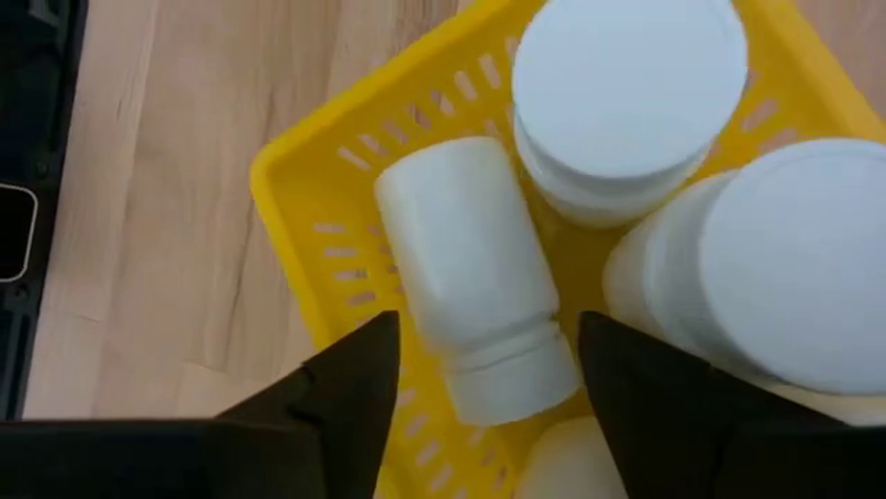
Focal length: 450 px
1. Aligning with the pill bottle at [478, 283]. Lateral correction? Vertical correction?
Left: 0.1in, up: 0.5in
